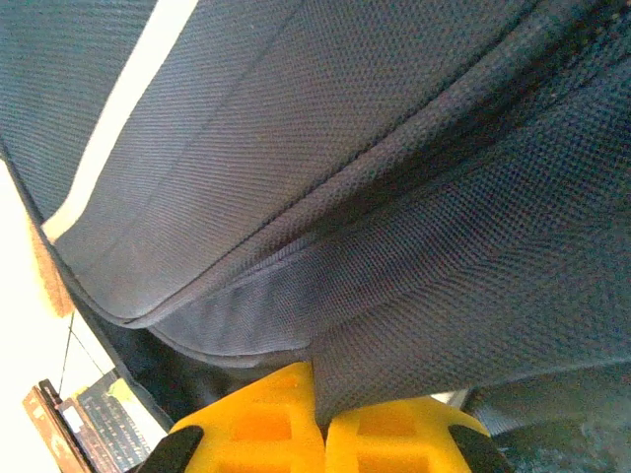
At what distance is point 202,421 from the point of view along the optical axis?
0.065 m

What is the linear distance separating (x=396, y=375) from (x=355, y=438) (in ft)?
0.038

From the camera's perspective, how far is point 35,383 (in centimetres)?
55.6

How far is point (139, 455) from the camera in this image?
1.244ft

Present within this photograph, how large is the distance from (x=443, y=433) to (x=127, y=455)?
44.6 centimetres

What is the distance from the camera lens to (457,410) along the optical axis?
0.218 feet

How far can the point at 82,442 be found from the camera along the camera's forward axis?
0.502 m

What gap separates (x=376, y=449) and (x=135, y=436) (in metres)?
0.391

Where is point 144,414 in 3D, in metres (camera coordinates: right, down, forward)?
(-0.149, 0.152, 0.337)

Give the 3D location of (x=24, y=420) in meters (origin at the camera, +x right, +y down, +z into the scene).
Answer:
(-0.508, 0.313, 0.673)

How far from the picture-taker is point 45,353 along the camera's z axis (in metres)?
0.479

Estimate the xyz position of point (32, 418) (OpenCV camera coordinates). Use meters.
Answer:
(-0.443, 0.278, 0.604)

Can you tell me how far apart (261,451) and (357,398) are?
18mm

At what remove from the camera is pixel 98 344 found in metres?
0.362

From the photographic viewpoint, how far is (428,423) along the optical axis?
63 mm

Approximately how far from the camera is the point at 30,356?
0.530m

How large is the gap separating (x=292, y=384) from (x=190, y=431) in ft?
0.074
